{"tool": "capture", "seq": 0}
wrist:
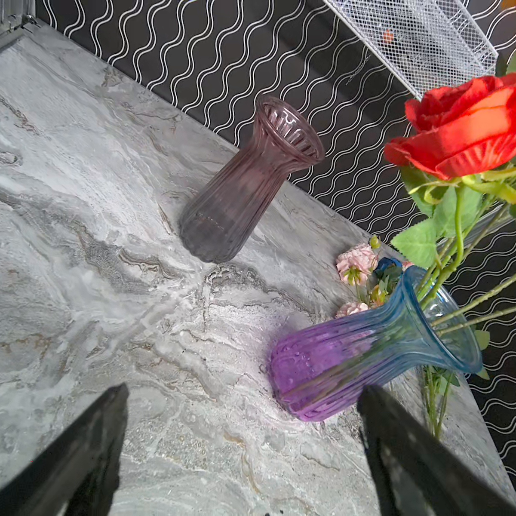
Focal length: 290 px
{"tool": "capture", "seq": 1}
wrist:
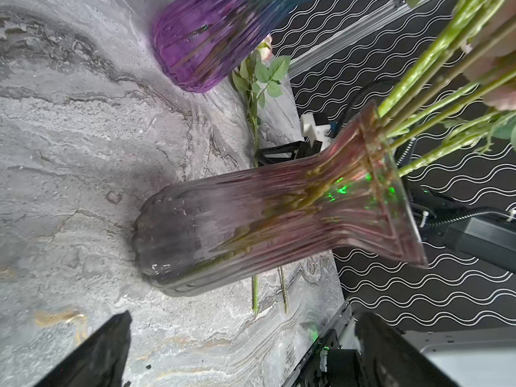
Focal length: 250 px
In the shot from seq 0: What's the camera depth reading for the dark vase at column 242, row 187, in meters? 0.354 m
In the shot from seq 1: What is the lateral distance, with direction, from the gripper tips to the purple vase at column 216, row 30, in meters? 0.037 m left
